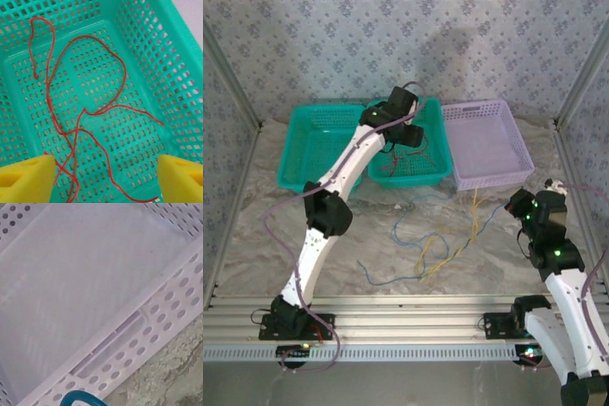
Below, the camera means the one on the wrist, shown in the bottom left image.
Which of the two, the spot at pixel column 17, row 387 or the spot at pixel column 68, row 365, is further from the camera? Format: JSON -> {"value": "spot at pixel column 17, row 387"}
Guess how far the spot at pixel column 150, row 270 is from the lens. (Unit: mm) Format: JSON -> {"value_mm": 398}
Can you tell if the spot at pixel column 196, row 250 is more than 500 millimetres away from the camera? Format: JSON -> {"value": false}
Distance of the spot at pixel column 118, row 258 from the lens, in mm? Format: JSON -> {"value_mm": 431}
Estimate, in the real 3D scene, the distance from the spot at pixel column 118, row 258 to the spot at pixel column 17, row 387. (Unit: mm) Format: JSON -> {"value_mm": 178}
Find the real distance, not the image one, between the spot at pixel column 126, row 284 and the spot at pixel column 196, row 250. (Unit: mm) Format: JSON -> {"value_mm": 134}
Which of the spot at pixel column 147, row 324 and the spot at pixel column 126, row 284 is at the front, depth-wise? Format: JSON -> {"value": "spot at pixel column 147, row 324"}
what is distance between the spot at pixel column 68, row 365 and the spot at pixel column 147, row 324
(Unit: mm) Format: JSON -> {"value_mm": 72}
